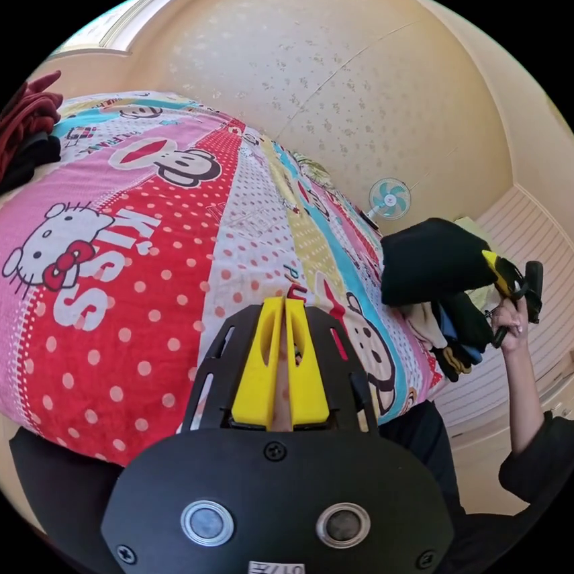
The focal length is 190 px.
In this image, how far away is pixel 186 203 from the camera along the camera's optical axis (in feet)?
0.606

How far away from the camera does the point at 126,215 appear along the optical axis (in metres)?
0.119

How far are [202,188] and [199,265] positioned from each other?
0.514 ft

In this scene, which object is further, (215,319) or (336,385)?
(215,319)

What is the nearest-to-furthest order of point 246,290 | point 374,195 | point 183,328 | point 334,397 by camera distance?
point 334,397
point 183,328
point 246,290
point 374,195

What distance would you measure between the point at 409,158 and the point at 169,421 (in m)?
2.018

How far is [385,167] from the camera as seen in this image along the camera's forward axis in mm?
1315

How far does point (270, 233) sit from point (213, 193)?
101mm

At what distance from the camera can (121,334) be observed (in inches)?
3.02

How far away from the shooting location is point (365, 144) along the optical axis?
1198mm

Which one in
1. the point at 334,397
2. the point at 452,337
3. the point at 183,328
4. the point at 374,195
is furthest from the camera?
the point at 374,195

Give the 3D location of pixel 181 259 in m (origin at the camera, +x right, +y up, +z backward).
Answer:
(-0.080, 0.022, -0.131)

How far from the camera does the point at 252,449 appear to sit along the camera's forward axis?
4.1cm

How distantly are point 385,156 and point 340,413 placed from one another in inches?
72.22

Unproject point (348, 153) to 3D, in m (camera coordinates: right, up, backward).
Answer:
(0.480, 1.065, -1.258)

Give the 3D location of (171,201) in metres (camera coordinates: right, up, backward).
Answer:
(-0.122, 0.093, -0.170)

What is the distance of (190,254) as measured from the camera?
141 mm

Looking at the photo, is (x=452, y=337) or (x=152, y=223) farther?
(x=452, y=337)

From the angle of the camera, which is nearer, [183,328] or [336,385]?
[336,385]

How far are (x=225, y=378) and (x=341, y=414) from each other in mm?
47

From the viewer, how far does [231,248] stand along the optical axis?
0.179m

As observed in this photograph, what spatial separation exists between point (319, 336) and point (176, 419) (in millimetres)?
92

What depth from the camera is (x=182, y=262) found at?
131mm
